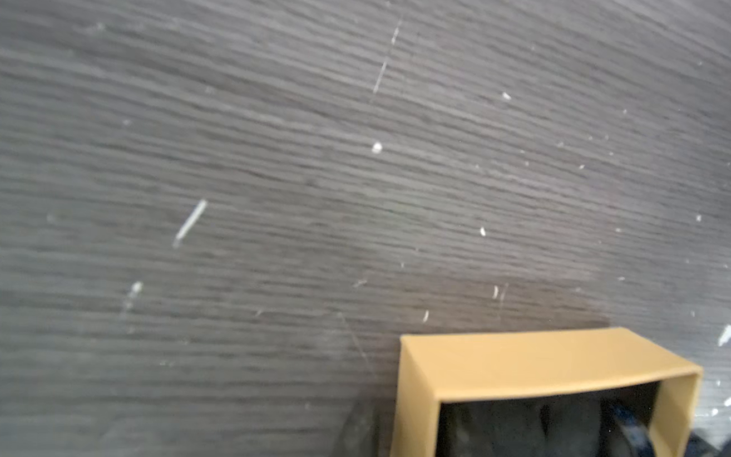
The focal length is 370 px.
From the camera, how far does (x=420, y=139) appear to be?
3.49 inches

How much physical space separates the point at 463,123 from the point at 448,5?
0.026 metres

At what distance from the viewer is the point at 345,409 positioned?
97mm

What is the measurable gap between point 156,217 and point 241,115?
26mm

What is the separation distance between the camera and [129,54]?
73 mm

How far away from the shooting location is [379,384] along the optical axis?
0.098 m

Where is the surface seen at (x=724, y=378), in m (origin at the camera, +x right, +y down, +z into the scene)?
(0.138, 0.054, 0.133)

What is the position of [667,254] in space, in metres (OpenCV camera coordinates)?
(0.100, 0.008, 0.114)

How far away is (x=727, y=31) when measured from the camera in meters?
0.104

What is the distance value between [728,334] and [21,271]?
209mm

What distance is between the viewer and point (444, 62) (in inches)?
3.40

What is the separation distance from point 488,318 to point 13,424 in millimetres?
104

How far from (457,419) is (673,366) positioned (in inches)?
2.09

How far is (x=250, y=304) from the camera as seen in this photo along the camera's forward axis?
0.087 metres

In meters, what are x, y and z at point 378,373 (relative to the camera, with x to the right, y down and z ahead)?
(0.004, 0.034, 0.097)

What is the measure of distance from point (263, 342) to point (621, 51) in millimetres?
119

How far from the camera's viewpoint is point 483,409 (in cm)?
8.3

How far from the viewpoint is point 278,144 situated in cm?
8.2
